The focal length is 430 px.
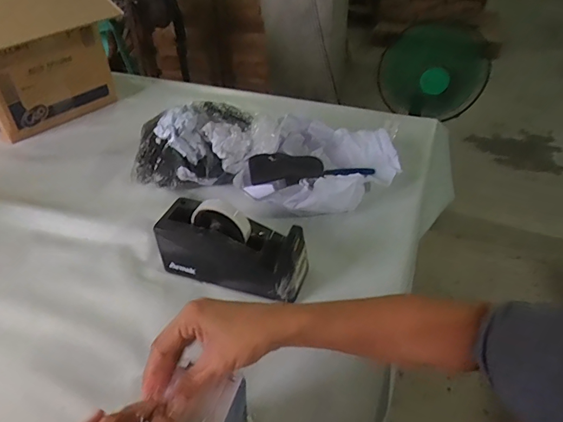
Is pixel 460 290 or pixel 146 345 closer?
pixel 146 345

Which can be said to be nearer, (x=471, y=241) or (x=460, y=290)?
(x=460, y=290)

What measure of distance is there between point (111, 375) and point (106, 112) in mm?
708

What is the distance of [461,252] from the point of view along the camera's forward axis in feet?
5.65

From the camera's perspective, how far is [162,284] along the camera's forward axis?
0.61 m

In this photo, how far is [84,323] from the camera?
22.31 inches

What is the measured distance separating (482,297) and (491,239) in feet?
1.11

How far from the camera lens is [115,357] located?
0.53m

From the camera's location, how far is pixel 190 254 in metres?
0.59

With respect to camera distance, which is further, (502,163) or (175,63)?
(175,63)

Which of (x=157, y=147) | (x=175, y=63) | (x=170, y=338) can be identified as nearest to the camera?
(x=170, y=338)

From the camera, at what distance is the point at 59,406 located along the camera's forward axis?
1.588ft

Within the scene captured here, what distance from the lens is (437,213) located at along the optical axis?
0.96 metres

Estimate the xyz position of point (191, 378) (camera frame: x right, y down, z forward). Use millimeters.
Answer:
(-72, 134, 342)

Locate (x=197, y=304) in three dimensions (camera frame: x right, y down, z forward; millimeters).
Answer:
(-70, 78, 357)

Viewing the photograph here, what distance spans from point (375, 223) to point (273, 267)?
24.0 cm

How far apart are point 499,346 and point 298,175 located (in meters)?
0.41

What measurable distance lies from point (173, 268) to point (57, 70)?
1.944ft

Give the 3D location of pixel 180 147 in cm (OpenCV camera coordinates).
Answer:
(-17.0, -10.7, 72.0)

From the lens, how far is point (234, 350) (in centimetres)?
34.2

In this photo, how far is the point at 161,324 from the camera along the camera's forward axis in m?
0.56

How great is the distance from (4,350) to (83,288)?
118mm

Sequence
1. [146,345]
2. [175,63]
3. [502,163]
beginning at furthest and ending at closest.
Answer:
[175,63], [502,163], [146,345]
